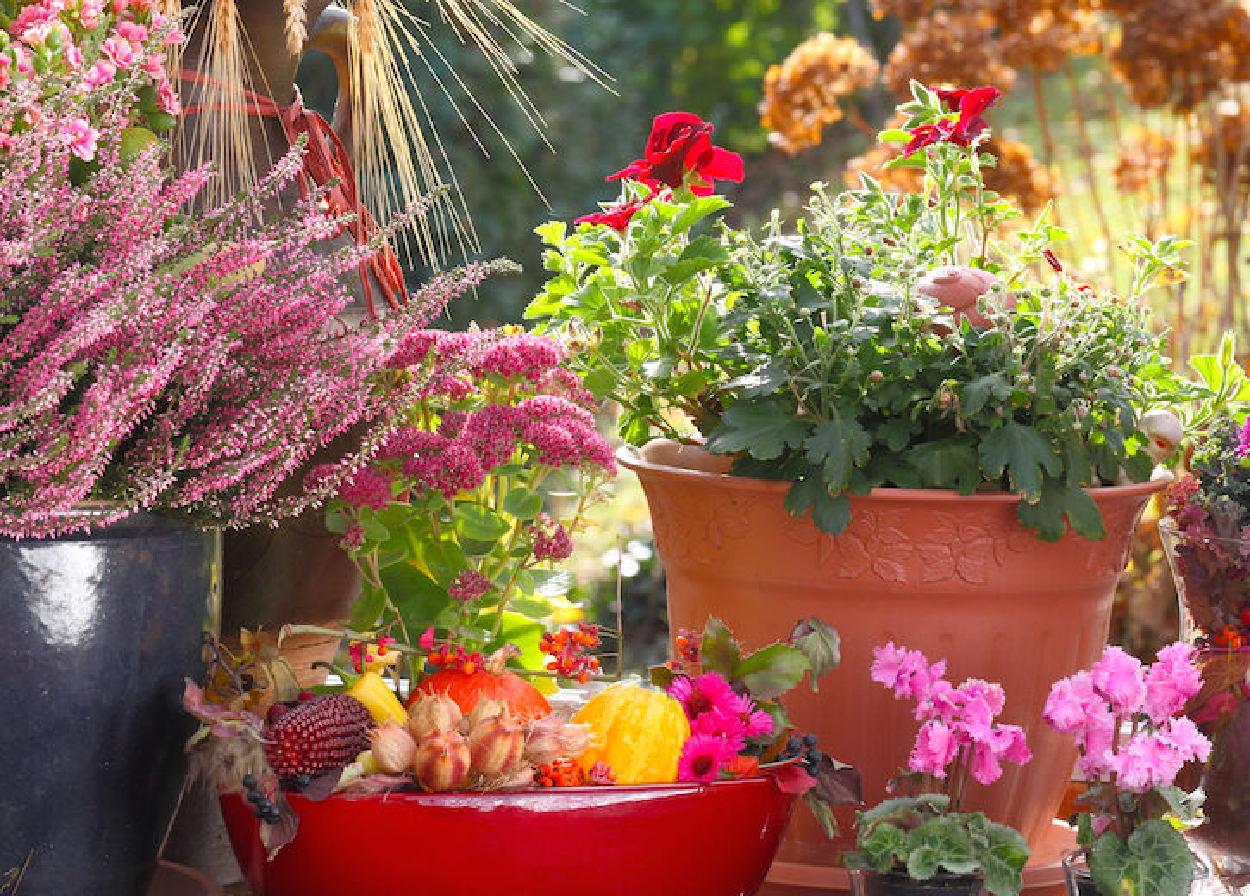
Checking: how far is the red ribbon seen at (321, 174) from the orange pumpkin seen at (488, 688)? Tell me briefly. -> The distance is about 0.40 m.
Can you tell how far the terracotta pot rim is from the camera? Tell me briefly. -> I'd say 1.37 m.
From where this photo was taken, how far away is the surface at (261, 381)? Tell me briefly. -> Somewhere near 1.24 m.
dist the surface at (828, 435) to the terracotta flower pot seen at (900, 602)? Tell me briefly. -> I get 0.13 m.
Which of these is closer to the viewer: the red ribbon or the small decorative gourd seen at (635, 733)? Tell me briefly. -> I'd say the small decorative gourd.
